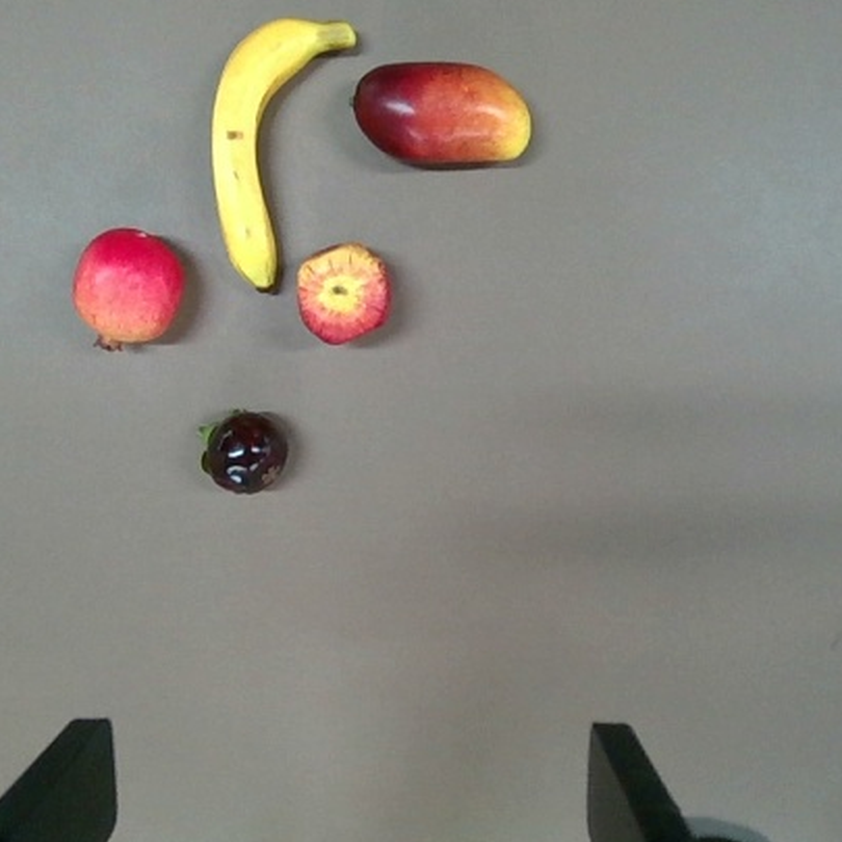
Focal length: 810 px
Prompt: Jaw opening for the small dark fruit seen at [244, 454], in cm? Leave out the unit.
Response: 6.2

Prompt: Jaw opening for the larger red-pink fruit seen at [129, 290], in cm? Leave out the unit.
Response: 7.1

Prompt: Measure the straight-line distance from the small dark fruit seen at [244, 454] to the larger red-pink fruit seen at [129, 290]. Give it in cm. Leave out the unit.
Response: 13.8

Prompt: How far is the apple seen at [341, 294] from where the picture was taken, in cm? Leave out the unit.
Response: 54.7

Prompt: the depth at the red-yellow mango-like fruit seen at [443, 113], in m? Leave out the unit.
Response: 0.533

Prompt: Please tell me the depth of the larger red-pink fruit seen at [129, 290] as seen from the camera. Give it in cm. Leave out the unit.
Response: 54.6

